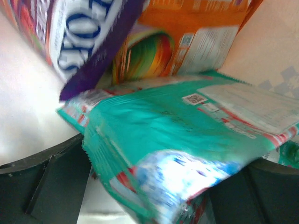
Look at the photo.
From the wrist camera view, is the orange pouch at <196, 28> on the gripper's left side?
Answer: Nope
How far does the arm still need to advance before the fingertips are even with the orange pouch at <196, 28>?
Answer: Roughly 2.6 inches ahead of the tips.
